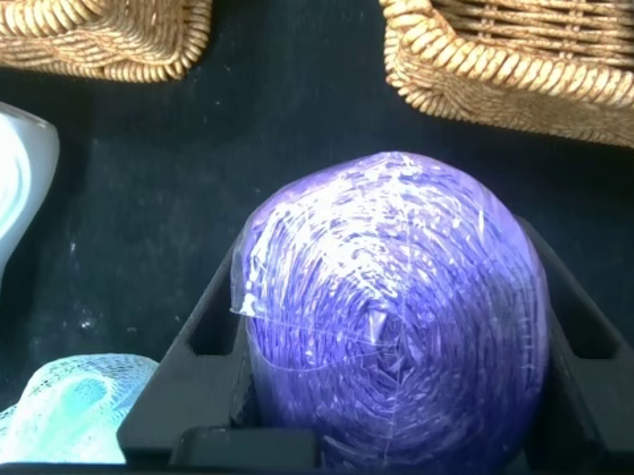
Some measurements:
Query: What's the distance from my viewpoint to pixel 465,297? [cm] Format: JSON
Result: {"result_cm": 7.9}
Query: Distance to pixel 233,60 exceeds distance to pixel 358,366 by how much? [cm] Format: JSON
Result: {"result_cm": 9.9}
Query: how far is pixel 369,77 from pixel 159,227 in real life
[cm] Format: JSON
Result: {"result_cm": 11.1}
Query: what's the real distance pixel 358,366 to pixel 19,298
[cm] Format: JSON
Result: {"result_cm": 19.8}
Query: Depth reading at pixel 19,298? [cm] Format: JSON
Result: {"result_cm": 21.2}
